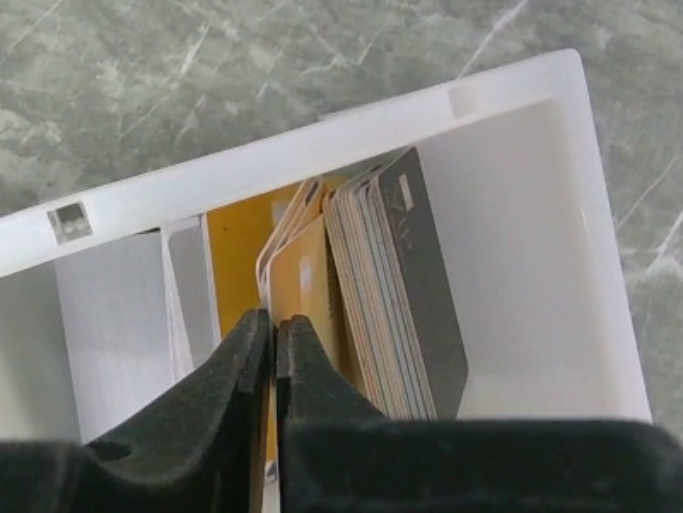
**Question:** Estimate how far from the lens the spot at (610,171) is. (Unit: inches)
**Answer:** ~10.7 in

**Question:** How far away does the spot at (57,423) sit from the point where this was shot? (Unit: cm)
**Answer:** ~20.1 cm

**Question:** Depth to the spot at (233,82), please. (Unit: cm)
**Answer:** ~21.1 cm

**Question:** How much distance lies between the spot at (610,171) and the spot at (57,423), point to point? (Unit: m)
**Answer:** ~0.222 m

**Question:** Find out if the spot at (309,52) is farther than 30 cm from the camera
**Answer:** no

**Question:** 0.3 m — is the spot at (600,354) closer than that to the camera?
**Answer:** yes

